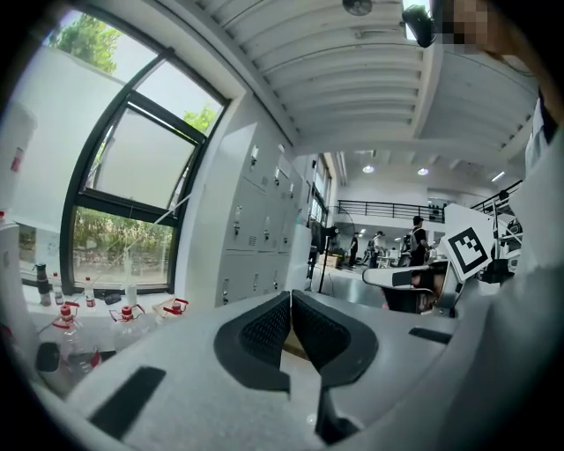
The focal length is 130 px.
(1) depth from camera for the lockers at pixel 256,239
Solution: 3.1 feet.
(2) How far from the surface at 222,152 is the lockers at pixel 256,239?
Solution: 2.5 feet.
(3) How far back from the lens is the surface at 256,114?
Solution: 4.4 feet.
